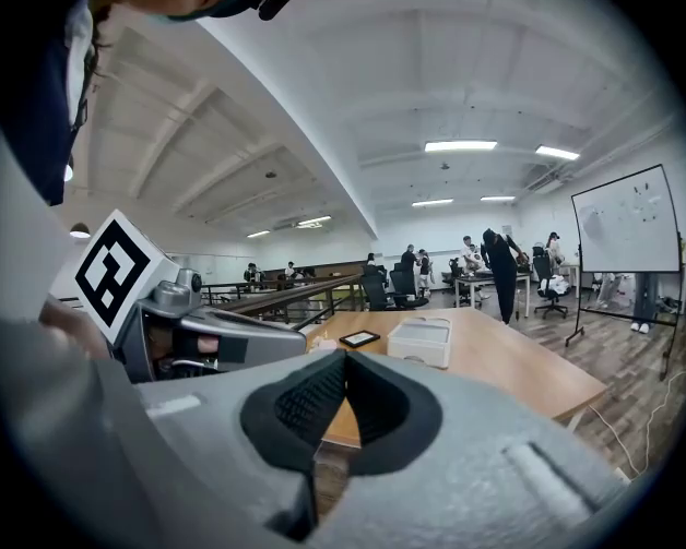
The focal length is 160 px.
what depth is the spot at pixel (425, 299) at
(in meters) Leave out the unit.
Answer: 2.821
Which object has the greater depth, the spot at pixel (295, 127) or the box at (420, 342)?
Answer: spot at pixel (295, 127)
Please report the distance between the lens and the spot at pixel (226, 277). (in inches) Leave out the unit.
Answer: 216.9
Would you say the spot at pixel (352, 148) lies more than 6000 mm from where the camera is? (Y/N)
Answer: N
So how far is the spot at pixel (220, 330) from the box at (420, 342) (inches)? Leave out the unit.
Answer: 20.8
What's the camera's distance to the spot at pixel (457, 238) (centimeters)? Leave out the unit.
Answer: 484.7
